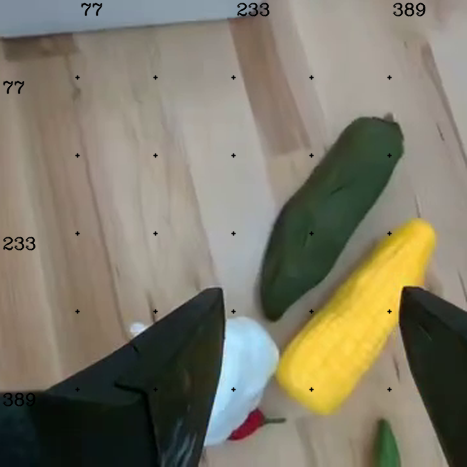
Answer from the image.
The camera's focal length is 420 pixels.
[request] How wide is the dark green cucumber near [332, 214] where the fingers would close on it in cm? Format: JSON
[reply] {"answer_cm": 3.9}
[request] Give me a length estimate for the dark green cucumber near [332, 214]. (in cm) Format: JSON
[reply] {"answer_cm": 12.5}
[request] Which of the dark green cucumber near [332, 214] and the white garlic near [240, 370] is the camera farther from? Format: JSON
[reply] {"answer": "dark green cucumber"}
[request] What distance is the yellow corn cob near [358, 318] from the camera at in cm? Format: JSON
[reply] {"answer_cm": 21.0}
